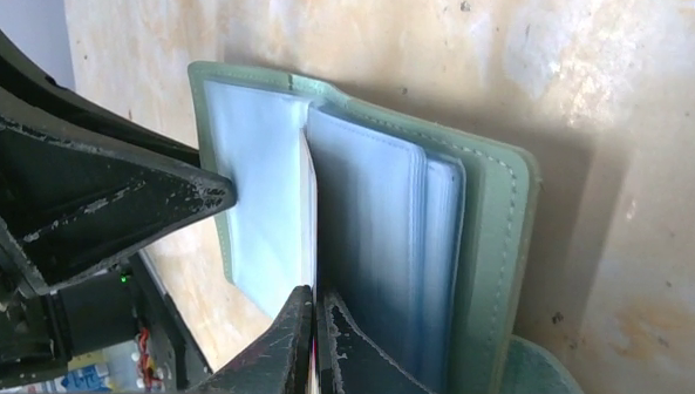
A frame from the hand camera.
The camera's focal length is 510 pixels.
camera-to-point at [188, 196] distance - 19.3 centimetres
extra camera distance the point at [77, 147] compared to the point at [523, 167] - 7.4 centimetres
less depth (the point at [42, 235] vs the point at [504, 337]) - The point at [504, 337]
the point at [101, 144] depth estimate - 17.3 centimetres
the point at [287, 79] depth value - 17.0 centimetres
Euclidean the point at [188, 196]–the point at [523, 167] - 13.5 centimetres
